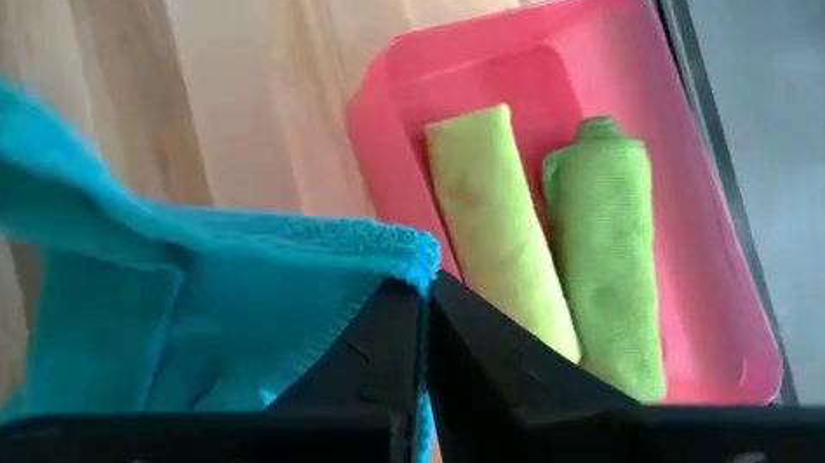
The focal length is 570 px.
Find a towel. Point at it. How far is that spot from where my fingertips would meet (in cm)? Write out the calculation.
Where the fingertips would meet: pixel (416, 293), depth ≈ 10.9 cm
Towel: pixel (482, 192), depth ≈ 30.1 cm
Ahead = object depth - fingertip depth = 30.1 - 10.9 = 19.2 cm
Right of the fingertips ≈ 5.4 cm
Down from the fingertips ≈ -2.1 cm
Straight-line distance = sqrt(ahead^2 + right^2 + down^2) = sqrt(19.2^2 + 5.4^2 + (-2.1)^2) = 20.1 cm
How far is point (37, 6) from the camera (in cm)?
26.1
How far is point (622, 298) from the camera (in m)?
0.323
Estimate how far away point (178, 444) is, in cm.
3.5
